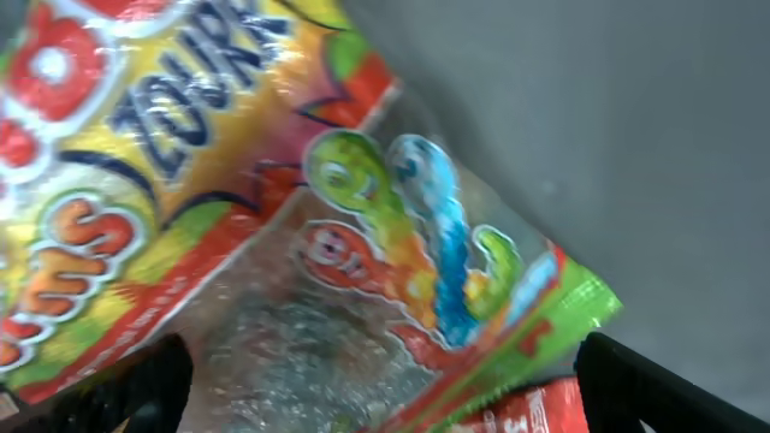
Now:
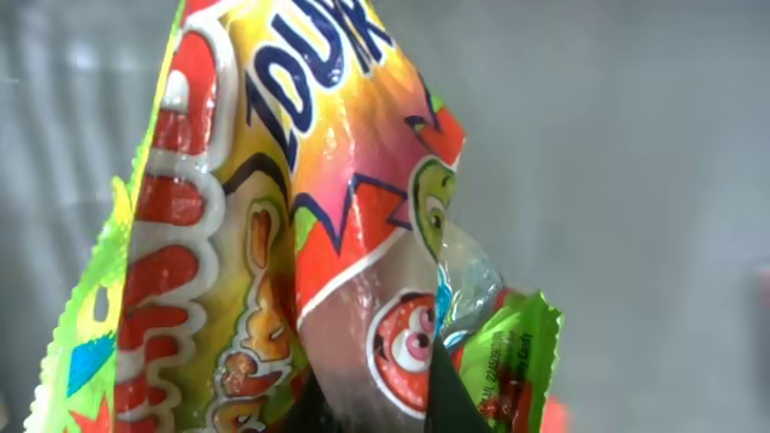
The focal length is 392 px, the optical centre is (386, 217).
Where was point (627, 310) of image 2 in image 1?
[647, 279]
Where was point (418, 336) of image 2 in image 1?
moved
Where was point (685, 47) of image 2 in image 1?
out of view
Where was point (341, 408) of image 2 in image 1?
on the gripper
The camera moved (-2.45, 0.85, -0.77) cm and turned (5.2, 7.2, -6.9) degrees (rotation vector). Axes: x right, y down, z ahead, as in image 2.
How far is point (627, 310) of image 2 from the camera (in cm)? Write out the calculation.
Same point in image 1: (647, 279)
Lens distortion: small
Corrected for the turn = (647, 279) rotated by (-5.2, -7.2, 6.9) degrees = (575, 337)
Disparity in x = 575 - 627 = -52 px
Pixels from centre = 575 - 386 = 189 px
Depth = (focal length · move right - pixels from centre · move ahead) / disparity = (392 · (-2.45) - 189 · (-0.77)) / (-52) = (-960.4 - (-145.53)) / (-52) = -814.87 / (-52) = 15.7 cm
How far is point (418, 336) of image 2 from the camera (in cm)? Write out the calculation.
Same point in image 1: it moved, so can't triangulate
Depth by eye ≈ 6.3 cm
